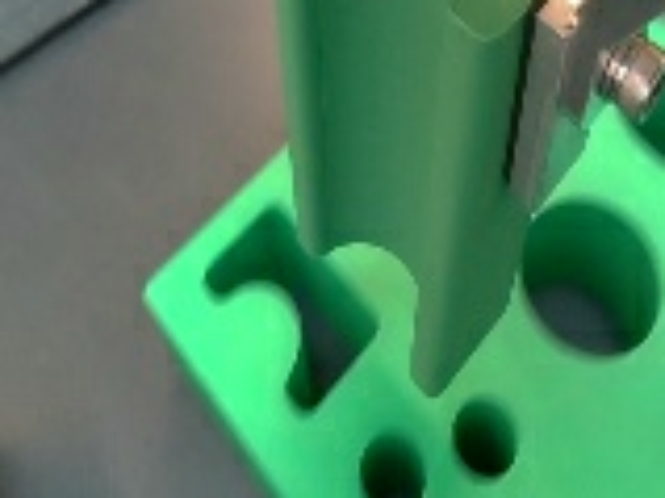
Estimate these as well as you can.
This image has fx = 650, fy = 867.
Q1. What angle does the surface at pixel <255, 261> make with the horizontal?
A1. 87°

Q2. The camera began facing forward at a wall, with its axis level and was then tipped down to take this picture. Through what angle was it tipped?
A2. 57°

